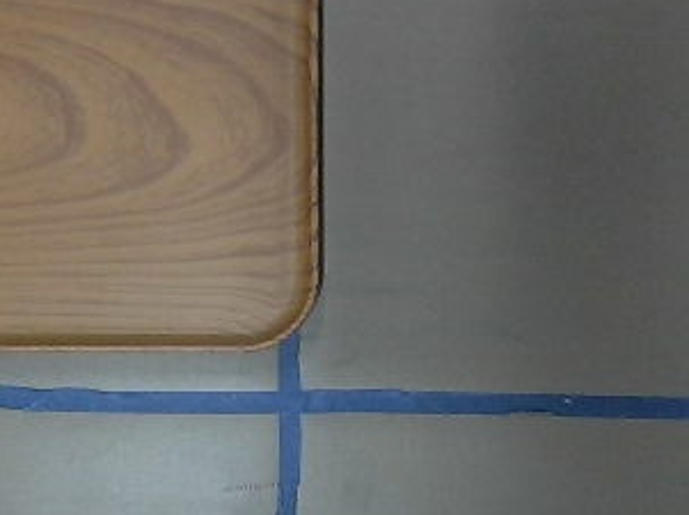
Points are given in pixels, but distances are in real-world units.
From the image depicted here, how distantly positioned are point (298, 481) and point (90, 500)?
0.315 feet

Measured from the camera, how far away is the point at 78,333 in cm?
47.0

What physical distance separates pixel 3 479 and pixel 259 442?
0.119m

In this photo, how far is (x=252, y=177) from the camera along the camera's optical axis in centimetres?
47.4

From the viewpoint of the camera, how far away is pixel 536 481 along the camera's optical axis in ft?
1.555

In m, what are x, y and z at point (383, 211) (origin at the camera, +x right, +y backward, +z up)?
(0.017, -0.477, 0.020)

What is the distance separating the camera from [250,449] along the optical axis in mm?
472

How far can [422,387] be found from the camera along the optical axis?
475 mm

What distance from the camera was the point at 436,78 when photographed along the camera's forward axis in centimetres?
47.9

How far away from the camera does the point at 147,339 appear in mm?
470

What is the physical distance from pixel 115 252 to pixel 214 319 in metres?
0.053

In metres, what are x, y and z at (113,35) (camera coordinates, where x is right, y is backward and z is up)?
(-0.102, -0.474, 0.098)

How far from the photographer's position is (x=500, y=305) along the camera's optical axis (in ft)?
1.564

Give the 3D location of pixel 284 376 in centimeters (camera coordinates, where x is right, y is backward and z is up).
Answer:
(-2.7, -47.3, -5.3)

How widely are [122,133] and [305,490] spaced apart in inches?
7.08

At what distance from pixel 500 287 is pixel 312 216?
0.292 feet

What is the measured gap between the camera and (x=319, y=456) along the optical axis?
1.549 feet

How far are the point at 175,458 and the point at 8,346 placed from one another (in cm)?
9.1
